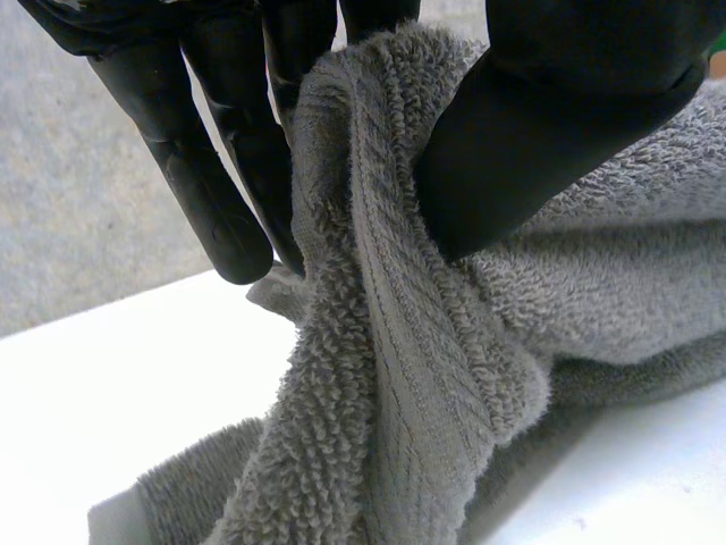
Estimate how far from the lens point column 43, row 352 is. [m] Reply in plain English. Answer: Point column 43, row 352 appears at a camera distance of 0.507 metres.
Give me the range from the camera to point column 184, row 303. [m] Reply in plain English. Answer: As far as I can tell, point column 184, row 303 is 0.570 metres from the camera.
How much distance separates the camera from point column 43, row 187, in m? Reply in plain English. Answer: The range from the camera to point column 43, row 187 is 0.554 metres.
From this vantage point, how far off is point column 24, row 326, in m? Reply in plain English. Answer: From where the picture was taken, point column 24, row 326 is about 0.570 metres away.
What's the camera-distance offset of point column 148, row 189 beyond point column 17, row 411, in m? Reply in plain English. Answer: From the viewpoint, point column 148, row 189 is farther than point column 17, row 411 by approximately 0.205 metres.
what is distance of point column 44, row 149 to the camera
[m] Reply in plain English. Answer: Relative to the camera, point column 44, row 149 sits at a depth of 0.547 metres.
